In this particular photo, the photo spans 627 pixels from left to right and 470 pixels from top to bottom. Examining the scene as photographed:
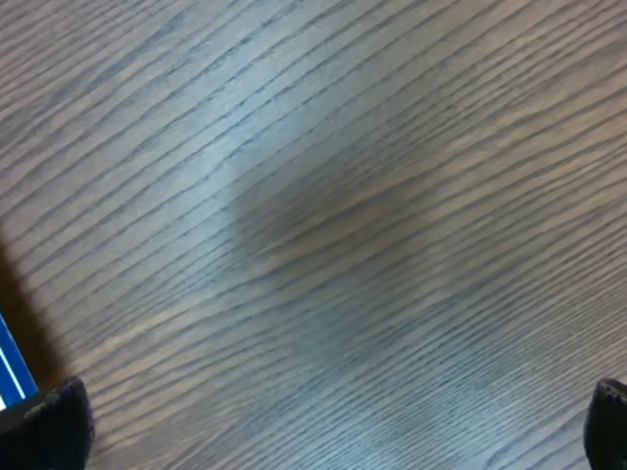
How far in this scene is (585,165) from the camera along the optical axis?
257 mm

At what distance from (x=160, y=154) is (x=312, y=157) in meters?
0.075

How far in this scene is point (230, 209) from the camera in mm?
259

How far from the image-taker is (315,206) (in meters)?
0.259

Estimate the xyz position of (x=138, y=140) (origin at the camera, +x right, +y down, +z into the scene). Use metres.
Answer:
(-0.085, -0.047, 0.253)

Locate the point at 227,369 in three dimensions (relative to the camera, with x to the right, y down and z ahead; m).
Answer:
(-0.045, 0.070, 0.273)

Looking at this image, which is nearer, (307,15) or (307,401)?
(307,15)

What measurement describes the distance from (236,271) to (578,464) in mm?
220

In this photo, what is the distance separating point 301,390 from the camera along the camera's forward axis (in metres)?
0.275

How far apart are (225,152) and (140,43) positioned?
0.065m

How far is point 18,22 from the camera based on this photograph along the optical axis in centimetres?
24.4

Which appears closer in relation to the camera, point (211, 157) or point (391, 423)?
point (211, 157)

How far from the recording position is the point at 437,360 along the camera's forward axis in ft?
0.898

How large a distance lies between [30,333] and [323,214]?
0.531 ft

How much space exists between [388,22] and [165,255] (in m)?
0.160

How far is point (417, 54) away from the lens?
247 millimetres

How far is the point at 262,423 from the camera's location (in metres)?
0.278

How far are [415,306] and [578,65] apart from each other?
14.7 cm

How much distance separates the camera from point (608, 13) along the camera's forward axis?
245 mm

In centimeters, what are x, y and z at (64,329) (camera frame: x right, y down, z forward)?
(-12.7, 4.8, 26.9)
